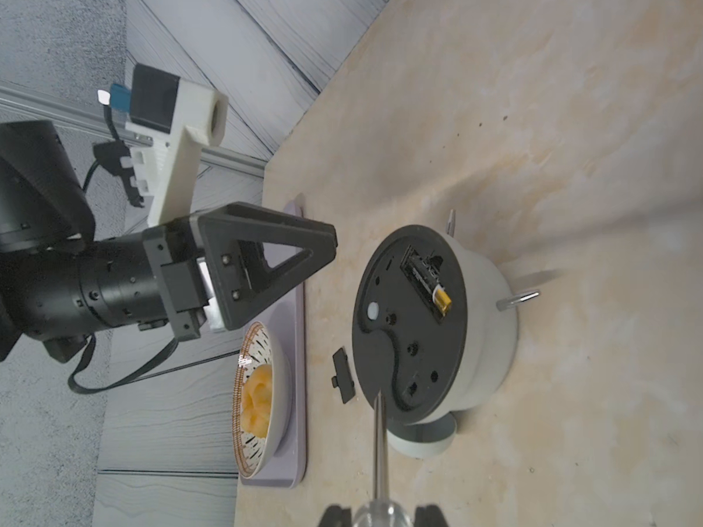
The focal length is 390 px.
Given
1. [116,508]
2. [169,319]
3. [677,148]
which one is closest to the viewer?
[677,148]

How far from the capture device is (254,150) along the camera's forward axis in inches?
29.55

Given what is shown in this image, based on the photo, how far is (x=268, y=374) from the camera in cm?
51.4

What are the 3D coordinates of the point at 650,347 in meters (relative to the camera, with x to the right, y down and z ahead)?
(0.132, 0.035, 0.160)

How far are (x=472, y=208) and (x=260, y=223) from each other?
0.143 metres

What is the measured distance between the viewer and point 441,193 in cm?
30.1

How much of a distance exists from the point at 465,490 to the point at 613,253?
0.163 meters

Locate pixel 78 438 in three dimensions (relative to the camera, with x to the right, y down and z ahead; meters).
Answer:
(-0.424, 0.256, 0.637)

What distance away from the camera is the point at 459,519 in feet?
0.794

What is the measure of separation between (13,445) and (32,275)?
0.527 meters

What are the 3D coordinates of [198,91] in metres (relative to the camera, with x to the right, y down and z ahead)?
(-0.082, -0.087, 0.226)

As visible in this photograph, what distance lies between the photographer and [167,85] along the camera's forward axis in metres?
0.223

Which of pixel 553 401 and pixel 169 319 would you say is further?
pixel 169 319

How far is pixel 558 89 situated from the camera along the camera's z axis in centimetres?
22.1

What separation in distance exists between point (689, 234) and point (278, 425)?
0.439 metres

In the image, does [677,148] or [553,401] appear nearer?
[677,148]

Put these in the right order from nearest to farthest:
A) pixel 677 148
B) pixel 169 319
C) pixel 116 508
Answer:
pixel 677 148 < pixel 169 319 < pixel 116 508

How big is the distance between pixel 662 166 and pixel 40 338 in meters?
0.348

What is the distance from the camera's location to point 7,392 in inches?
23.62

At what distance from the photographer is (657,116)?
6.74 inches

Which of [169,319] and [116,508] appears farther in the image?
[116,508]

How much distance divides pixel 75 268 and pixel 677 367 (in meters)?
0.310

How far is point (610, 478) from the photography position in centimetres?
16.7
